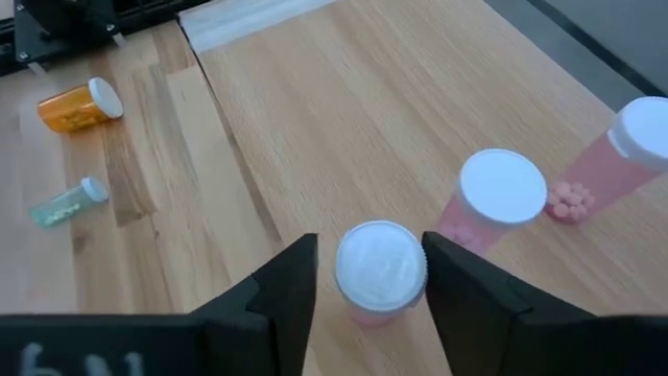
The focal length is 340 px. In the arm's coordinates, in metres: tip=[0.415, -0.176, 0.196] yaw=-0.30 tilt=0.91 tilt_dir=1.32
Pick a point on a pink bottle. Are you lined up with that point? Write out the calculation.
Pink bottle: at (380, 274)
Going straight down, the gripper lands at: (371, 247)
Gap right in the picture ≈ 0.002 m
Gap up in the picture ≈ -0.013 m
Picture right, in the arm's axes = (cos(yaw), sin(yaw)) = (cos(-0.30), sin(-0.30)) = (0.955, -0.296)
Picture up, in the arm's axes = (-sin(yaw), cos(yaw)) = (0.296, 0.955)
Move = gap right · picture right + gap up · picture up = 0.002 · (0.955, -0.296) + (-0.013) · (0.296, 0.955) = (-0.002, -0.013) m
Target = tip + move = (0.415, -0.176) + (-0.002, -0.013) = (0.413, -0.189) m
Distance to move = √((-0.002)² + (-0.013)²) = 0.013 m
Lined up (within 0.02 m)? 0.013 < 0.02, so yes
